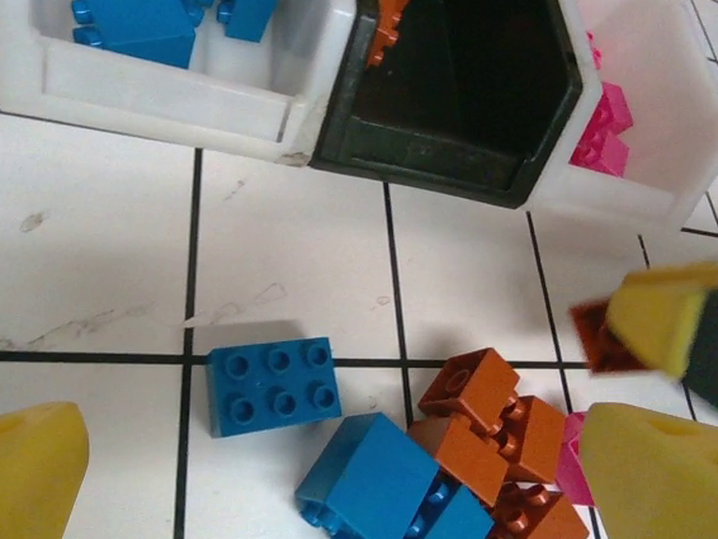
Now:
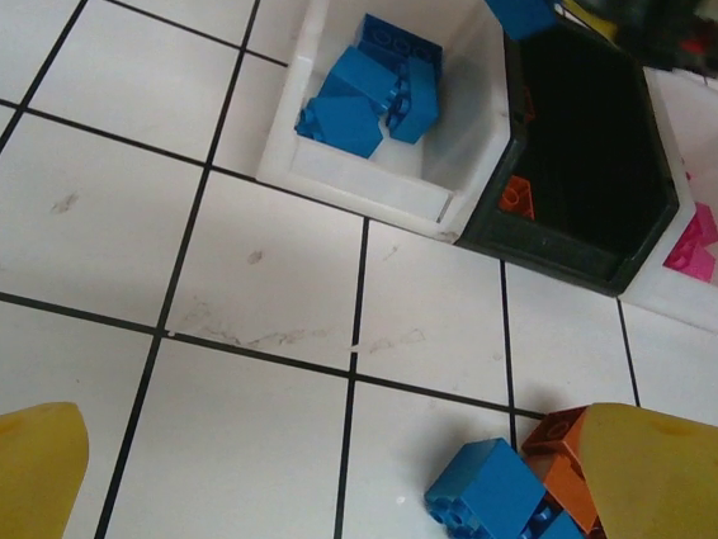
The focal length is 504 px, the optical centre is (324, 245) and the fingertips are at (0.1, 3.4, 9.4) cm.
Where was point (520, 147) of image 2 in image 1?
[373, 26]
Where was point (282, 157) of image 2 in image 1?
[24, 73]
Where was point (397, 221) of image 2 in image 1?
[226, 146]
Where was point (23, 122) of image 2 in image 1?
out of view
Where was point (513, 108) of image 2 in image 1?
out of view
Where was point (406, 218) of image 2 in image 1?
[237, 141]
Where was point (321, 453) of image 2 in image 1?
[147, 467]
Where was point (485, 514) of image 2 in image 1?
[360, 516]
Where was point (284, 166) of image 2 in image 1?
[33, 86]
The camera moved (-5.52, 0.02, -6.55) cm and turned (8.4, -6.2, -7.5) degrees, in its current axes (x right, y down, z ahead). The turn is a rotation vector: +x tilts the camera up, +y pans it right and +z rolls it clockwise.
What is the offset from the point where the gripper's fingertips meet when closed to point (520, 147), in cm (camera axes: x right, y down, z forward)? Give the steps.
Same point in image 1: (373, 26)
Lens distortion: small
With the camera's turn undone = (373, 26) rotated by (-8.4, 6.2, 7.5) degrees = (448, 117)
Shift in x = 448 - 520 = -72 px
Pixels from centre = 448 - 324 = 124 px
Depth = (focal length · move right - pixels from centre · move ahead) / shift = (504 · (-5.52) - 124 · (-6.55)) / (-72) = (-2782.08 - (-812.2)) / (-72) = -1969.88 / (-72) = 27.4 cm
Right of the camera = (x - centre x) · depth / focal length = (520 - 324) · 27.4 / 504 = 10.7 cm
Down from the camera = (y - centre y) · depth / focal length = (147 - 245) · 27.4 / 504 = -5.3 cm
Offset = (right, down, depth) - fingertips = (10.7, -5.3, 27.4) - (0.1, 3.4, 9.4) = (10.6, -8.7, 18.0) cm
Between the fingers? no
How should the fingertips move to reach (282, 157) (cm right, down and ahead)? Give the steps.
Same point in image 1: (24, 73)
Lens distortion: small
With the camera's turn undone = (24, 73) rotated by (-8.4, 6.2, 7.5) degrees = (122, 128)
Shift in x = 122 - 282 = -160 px
Pixels from centre = 122 - 324 = -202 px
Depth = (focal length · move right - pixels from centre · move ahead) / shift = (504 · (-5.52) - (-202) · (-6.55)) / (-160) = (-2782.08 - 1323.1) / (-160) = -4105.18 / (-160) = 25.7 cm
Right of the camera = (x - centre x) · depth / focal length = (282 - 324) · 25.7 / 504 = -2.1 cm
Down from the camera = (y - centre y) · depth / focal length = (157 - 245) · 25.7 / 504 = -4.5 cm
Offset = (right, down, depth) - fingertips = (-2.1, -4.5, 25.7) - (0.1, 3.4, 9.4) = (-2.2, -7.9, 16.3) cm
Between the fingers? no
